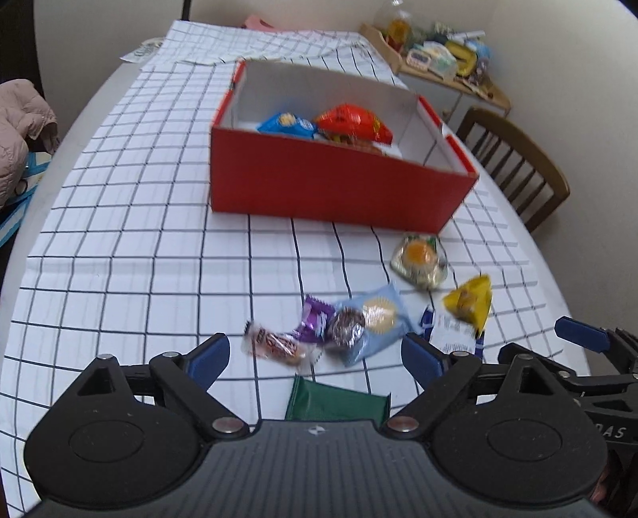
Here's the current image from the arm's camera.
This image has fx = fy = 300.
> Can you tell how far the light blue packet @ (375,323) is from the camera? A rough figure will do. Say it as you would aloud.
twenty-six centimetres
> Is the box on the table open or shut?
Open at the top
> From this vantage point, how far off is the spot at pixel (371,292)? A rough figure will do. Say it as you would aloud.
twenty-eight centimetres
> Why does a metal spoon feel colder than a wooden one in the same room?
Metal conducts heat away from your hand faster than wood does.
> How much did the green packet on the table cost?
The photo doesn't show a price for the green packet, so I can't tell.
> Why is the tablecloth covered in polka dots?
The tablecloth doesn't have polka dots; it is white with a dark grid pattern.
